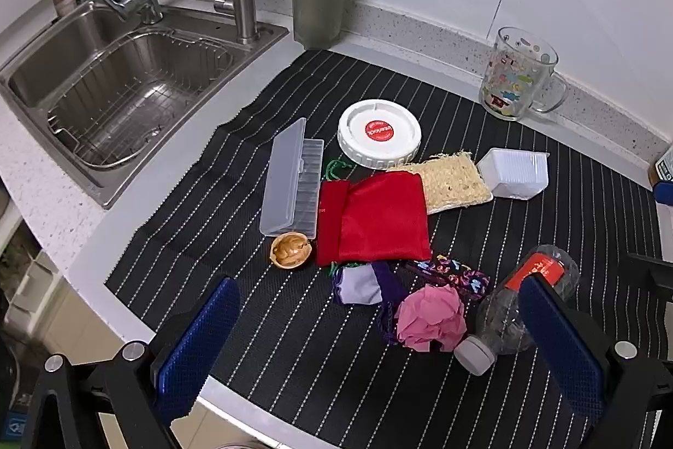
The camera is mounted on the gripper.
If I flick the white plastic tray seen at column 515, row 174 sideways toward whichever left-or-right border of the image is farthest, does it go left or right? Return JSON.
=> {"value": "left"}
Gust hitting the steel sink seen at column 120, row 88 on its outward-facing side: would it move right or left in the photo? Return JSON.
=> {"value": "right"}
